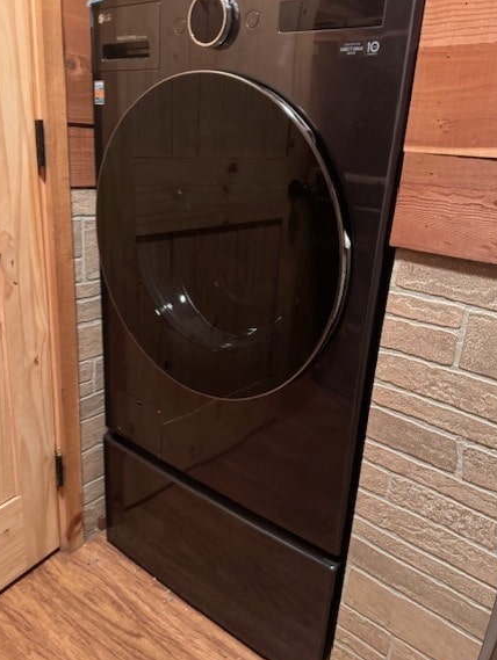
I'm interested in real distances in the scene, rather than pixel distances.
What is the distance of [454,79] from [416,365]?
41 centimetres

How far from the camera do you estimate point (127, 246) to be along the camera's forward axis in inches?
42.6

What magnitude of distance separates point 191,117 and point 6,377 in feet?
2.26

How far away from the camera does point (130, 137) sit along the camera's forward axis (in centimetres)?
100

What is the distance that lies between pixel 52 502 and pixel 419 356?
3.33 feet

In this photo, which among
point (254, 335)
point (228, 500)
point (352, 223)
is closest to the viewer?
point (352, 223)

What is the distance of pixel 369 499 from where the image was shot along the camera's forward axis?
0.93m

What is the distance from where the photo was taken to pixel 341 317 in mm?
849

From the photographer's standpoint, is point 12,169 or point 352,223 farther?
point 12,169

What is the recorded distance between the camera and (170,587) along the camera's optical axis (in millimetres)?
1347

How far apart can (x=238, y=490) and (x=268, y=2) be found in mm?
889

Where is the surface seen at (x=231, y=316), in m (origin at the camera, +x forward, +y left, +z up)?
(0.99, 0.03, 0.03)

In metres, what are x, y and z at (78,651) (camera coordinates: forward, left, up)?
(1.18, 0.38, -0.72)

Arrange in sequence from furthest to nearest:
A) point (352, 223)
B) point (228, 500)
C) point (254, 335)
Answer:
1. point (228, 500)
2. point (254, 335)
3. point (352, 223)

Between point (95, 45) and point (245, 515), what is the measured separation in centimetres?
101

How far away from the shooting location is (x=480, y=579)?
83 cm

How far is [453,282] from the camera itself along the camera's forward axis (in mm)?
751

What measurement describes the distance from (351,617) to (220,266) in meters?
0.72

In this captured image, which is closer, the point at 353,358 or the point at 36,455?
the point at 353,358

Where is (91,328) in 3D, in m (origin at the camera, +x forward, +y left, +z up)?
(1.27, 0.38, 0.00)

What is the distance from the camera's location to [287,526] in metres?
1.05

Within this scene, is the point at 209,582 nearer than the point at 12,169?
No

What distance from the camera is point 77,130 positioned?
1101 millimetres
